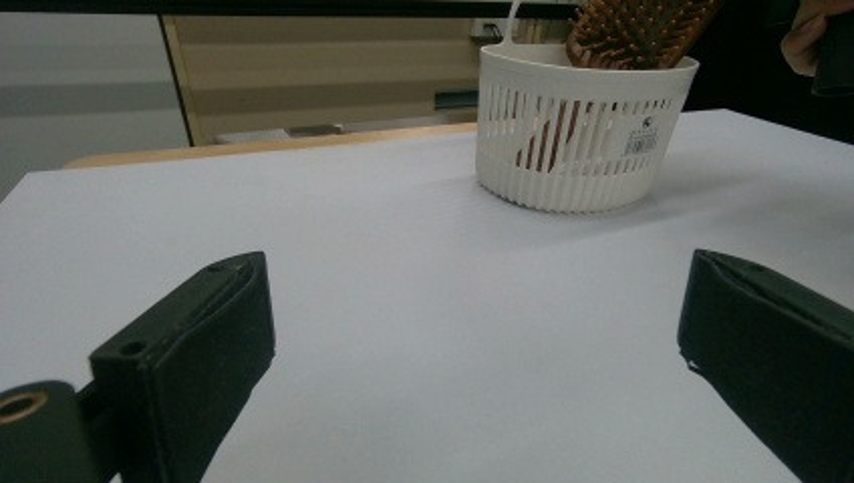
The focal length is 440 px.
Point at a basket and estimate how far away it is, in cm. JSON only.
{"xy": [577, 125], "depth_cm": 28.1}
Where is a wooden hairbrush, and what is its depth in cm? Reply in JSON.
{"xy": [633, 35], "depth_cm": 31.0}
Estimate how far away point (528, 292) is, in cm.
23.9
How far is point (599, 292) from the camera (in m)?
0.241
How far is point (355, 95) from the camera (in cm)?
144.7
